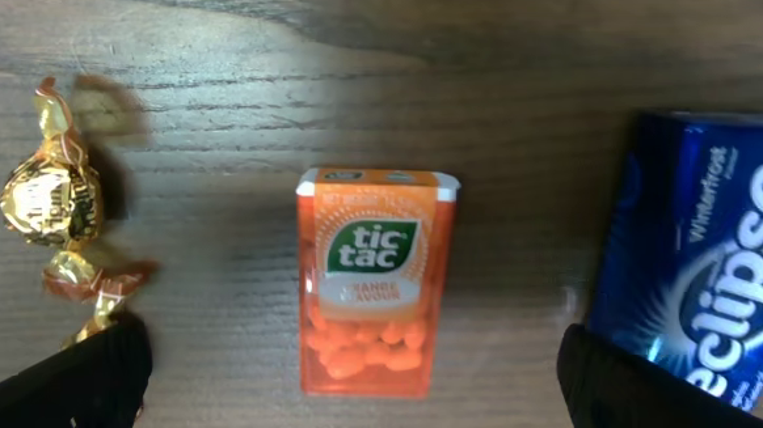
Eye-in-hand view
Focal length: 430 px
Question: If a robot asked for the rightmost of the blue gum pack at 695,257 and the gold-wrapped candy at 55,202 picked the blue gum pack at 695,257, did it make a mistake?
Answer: No.

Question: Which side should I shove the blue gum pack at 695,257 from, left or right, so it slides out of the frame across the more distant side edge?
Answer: Right.

